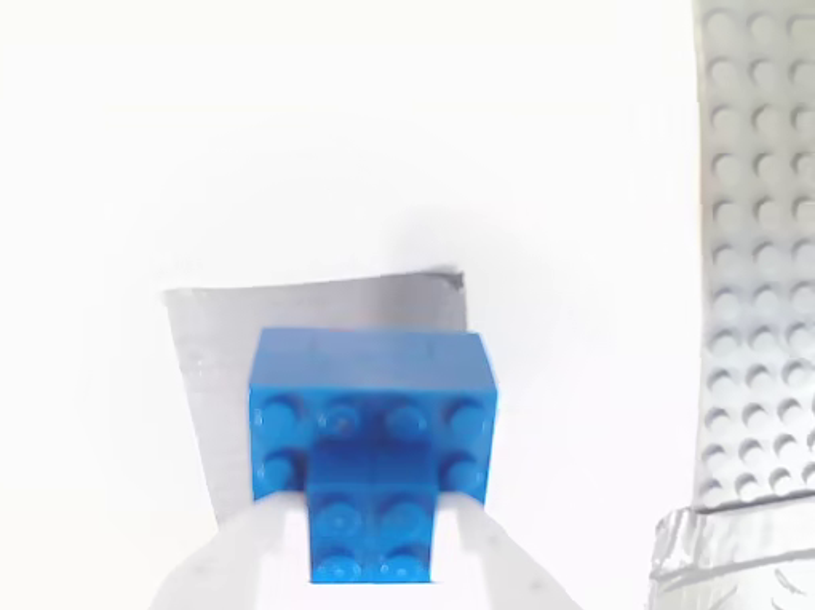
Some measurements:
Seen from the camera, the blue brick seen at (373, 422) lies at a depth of 12 centimetres.
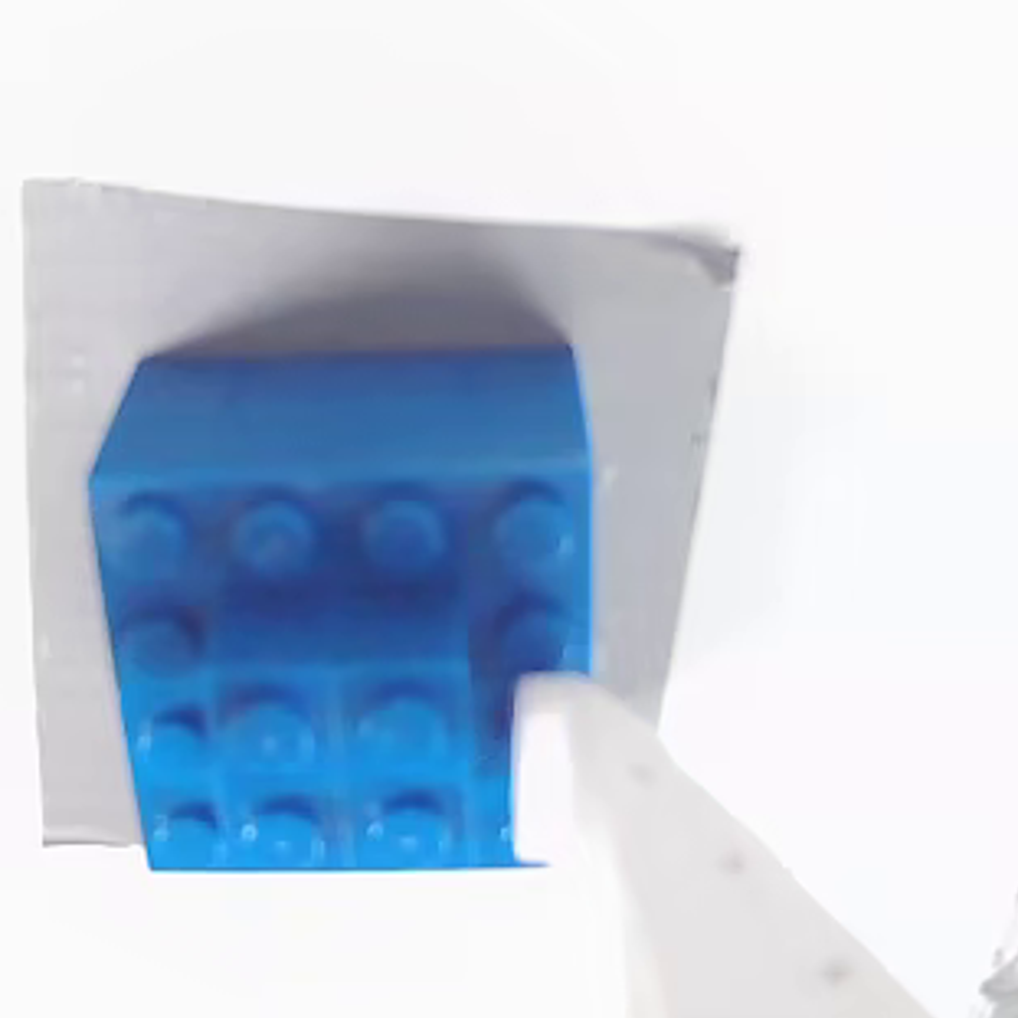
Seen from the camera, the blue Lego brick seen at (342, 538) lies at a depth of 12 centimetres.
